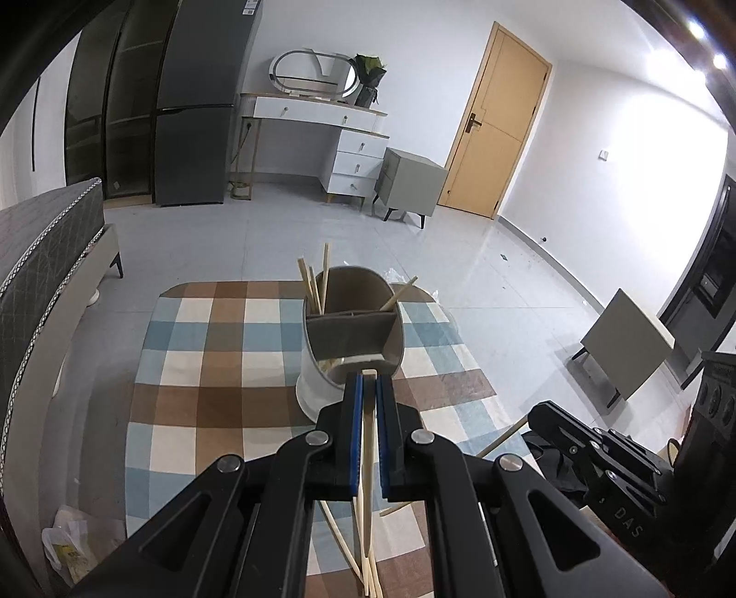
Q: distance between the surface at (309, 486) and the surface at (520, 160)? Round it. About 349 centimetres
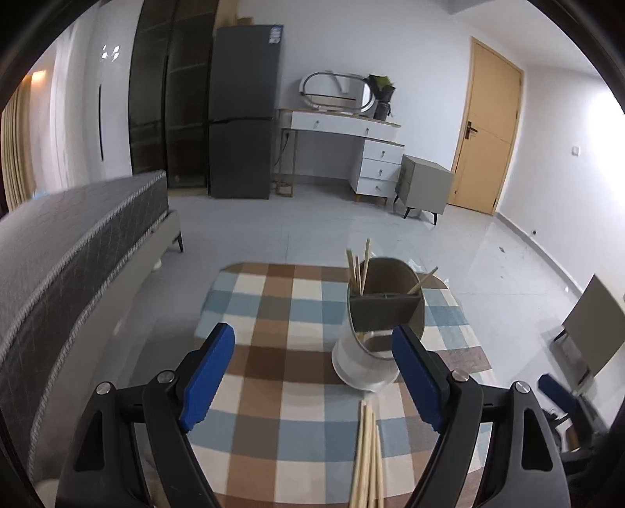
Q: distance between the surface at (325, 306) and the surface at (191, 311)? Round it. About 63 centimetres
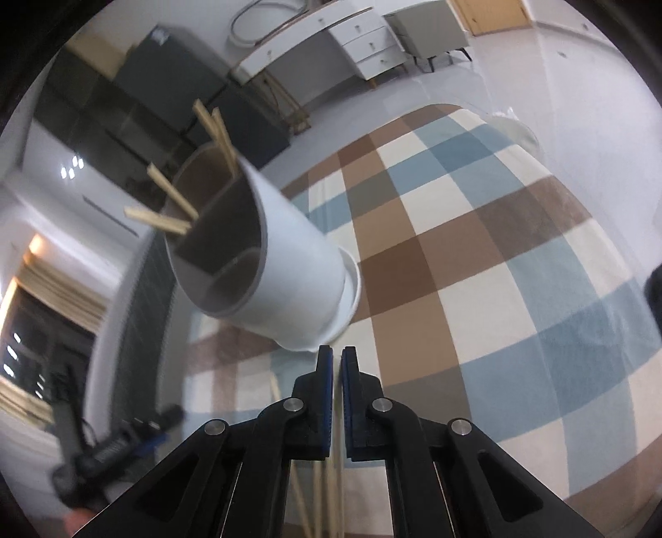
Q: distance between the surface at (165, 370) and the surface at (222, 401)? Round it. About 59 centimetres
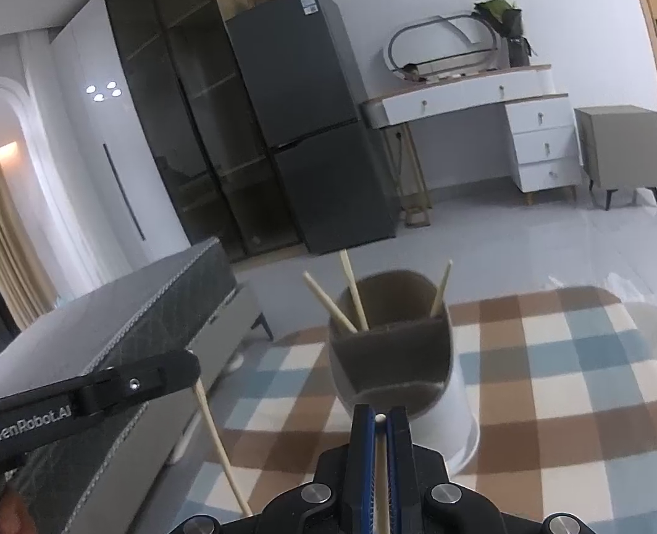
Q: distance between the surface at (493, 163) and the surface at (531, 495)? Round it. About 222 centimetres
